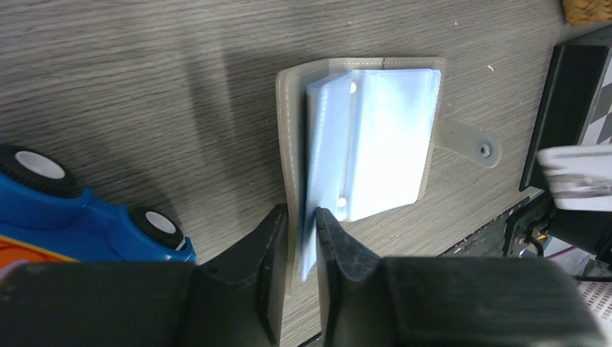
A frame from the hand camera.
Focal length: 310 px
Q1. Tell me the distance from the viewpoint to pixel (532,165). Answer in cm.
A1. 33.7 centimetres

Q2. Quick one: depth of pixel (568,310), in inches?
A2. 1.2 inches

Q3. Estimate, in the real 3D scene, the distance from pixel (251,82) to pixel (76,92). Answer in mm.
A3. 69 millimetres

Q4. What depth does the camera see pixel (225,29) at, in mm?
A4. 133 millimetres

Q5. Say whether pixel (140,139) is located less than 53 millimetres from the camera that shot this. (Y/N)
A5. N

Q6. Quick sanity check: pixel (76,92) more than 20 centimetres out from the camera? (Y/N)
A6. N

